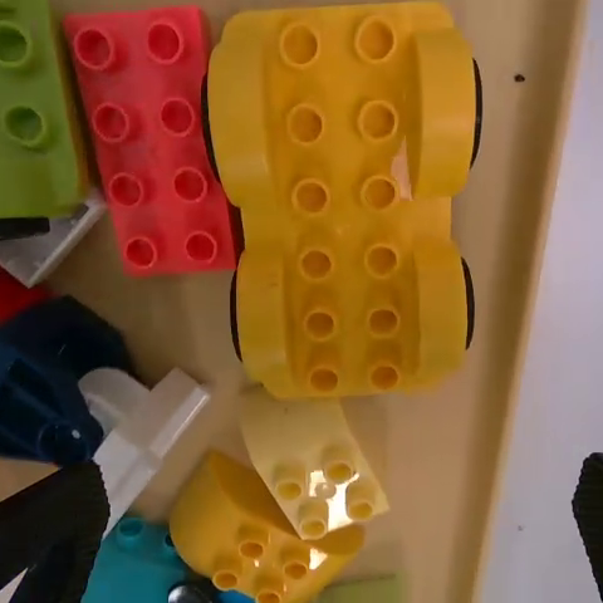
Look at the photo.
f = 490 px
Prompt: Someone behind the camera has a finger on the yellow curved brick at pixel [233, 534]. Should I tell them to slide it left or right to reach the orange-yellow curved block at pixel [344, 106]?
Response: right

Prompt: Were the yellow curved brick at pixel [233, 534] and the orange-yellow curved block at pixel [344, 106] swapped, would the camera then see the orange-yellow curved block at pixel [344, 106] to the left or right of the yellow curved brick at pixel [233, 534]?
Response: left

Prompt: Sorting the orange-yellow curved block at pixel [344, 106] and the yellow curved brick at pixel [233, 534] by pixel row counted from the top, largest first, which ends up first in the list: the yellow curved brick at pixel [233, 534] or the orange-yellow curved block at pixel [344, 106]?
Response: the yellow curved brick

